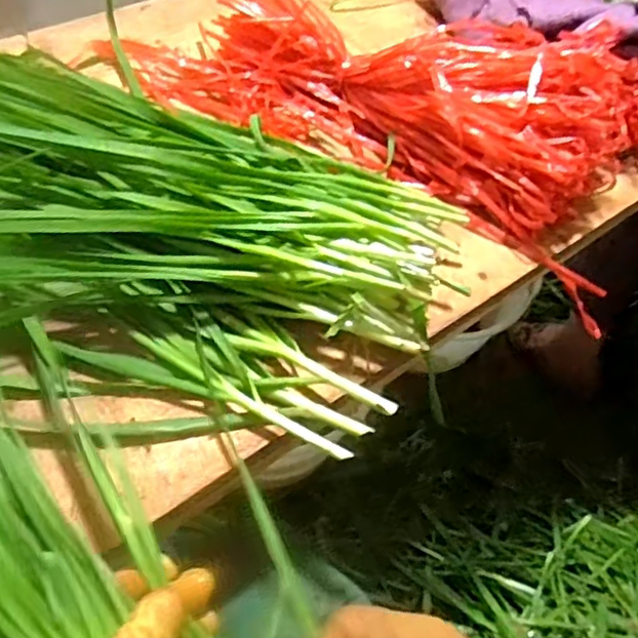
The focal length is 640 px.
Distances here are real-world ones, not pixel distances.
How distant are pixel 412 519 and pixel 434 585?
11.7cm

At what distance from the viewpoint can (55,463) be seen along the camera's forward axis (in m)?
0.351

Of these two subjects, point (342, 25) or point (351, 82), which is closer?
point (351, 82)

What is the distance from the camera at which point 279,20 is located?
532 mm

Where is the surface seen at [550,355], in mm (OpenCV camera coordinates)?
(415, 65, 1153)

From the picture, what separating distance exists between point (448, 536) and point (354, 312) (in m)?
0.509

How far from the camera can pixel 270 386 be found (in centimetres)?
37.9

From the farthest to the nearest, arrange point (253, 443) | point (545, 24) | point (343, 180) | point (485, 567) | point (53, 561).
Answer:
1. point (485, 567)
2. point (545, 24)
3. point (343, 180)
4. point (253, 443)
5. point (53, 561)

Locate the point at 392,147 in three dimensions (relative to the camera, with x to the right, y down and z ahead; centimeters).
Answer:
(5.8, -13.5, 50.3)

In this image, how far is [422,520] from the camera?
2.715ft

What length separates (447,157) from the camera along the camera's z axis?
48.9 cm

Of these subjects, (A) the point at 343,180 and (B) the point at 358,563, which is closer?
(A) the point at 343,180

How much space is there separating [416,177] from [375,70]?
0.302 ft

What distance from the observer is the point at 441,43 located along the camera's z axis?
511 mm

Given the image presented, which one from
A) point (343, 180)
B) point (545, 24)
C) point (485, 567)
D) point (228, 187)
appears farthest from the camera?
point (485, 567)

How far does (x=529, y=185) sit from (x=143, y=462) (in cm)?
32.0

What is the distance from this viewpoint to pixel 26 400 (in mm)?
367

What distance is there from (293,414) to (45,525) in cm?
14.2

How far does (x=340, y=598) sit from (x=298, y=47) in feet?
1.405

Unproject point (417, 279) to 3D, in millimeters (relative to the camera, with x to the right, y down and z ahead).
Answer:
(58, -23, 378)

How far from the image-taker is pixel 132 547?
29.0cm

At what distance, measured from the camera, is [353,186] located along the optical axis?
0.447m

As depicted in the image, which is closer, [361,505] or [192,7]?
[192,7]
